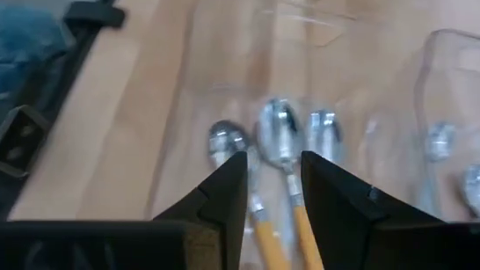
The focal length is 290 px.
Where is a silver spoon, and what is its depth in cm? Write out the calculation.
Position in the image: (323, 130)
Opposite edges: (307, 138), (341, 135)
Span in the image = √((341 − 307)² + (138 − 135)²) = 34 px
True span ≈ 3.3 cm
Depth = focal length × true span ÷ span in the image = 290 × 3.3 ÷ 34 = 28.1 cm
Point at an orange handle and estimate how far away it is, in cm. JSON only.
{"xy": [263, 229], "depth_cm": 22.2}
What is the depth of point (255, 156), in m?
0.257
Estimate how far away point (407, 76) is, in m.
0.339
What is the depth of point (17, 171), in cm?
20.1
